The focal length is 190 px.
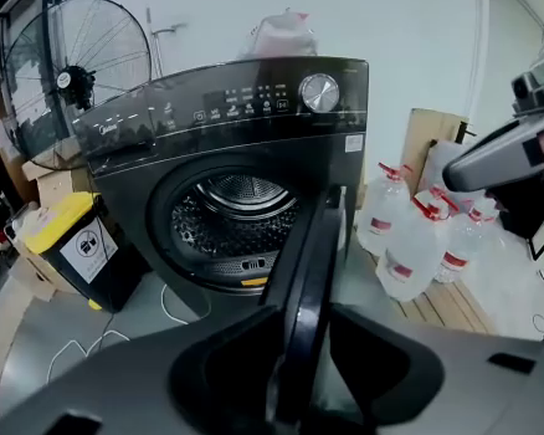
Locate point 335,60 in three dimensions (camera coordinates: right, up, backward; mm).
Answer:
(98, 265, -246)

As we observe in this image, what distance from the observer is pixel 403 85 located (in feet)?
2.720

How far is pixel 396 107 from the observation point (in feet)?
3.000

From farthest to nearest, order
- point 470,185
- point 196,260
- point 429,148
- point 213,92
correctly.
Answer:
point 429,148 → point 196,260 → point 213,92 → point 470,185

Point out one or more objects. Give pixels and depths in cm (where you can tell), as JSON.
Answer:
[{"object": "big fan", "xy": [77, 73]}, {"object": "drum", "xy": [236, 215], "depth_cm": 89.5}, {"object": "washing machine", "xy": [239, 147], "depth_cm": 32.1}]

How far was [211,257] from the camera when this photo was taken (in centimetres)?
61.2

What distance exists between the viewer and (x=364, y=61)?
24.9cm

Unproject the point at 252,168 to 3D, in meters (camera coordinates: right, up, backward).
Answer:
(-0.038, 0.093, -0.353)

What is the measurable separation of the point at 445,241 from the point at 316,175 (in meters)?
0.643

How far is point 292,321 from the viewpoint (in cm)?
10.0

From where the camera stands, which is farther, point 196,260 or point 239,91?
point 196,260

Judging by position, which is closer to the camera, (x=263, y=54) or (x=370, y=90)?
(x=263, y=54)

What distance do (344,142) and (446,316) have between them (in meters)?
1.079

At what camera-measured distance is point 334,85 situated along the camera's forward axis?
0.843 ft

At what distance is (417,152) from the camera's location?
1065 mm

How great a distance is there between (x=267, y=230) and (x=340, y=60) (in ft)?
2.381

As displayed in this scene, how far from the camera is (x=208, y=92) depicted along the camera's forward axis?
0.867 feet

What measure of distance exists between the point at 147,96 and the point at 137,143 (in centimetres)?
8.7
